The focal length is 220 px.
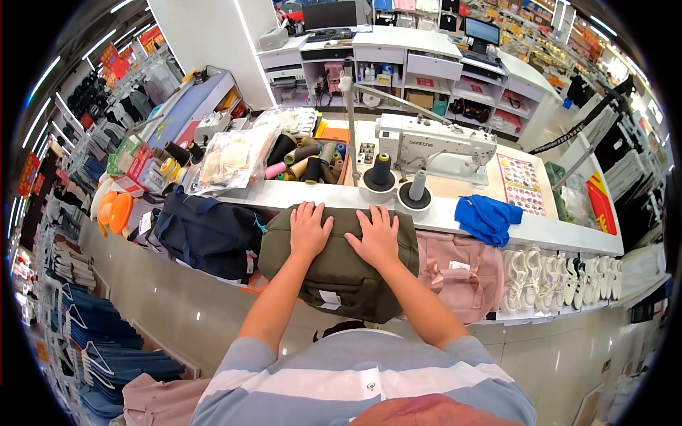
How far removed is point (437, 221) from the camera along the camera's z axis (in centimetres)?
70.0

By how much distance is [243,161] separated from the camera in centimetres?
76.7

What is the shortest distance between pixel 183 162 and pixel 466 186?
1.435 metres

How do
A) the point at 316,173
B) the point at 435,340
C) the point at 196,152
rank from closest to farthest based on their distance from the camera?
1. the point at 435,340
2. the point at 316,173
3. the point at 196,152

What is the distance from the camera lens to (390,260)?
489 millimetres

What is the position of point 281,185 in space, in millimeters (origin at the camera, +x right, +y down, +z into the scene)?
(-238, -142, 807)

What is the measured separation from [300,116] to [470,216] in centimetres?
86.5

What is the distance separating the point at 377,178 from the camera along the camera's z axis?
0.703 meters

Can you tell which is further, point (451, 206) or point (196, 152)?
point (196, 152)

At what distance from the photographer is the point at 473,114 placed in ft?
5.786

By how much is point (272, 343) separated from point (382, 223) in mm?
376

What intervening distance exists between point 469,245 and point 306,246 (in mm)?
547

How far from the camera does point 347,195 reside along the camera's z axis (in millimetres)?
766

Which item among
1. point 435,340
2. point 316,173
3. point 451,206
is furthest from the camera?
point 316,173

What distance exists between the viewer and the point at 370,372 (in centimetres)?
24.9

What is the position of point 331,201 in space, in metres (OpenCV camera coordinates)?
(-0.044, -0.075, 0.758)

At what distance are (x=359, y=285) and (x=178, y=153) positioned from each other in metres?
1.106

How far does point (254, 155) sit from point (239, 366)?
2.420 ft

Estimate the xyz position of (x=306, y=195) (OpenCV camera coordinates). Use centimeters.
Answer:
(-13.8, -9.8, 78.1)

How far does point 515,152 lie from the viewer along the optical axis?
5.829 ft

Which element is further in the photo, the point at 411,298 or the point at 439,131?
the point at 439,131

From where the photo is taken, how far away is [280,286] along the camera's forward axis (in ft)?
1.424
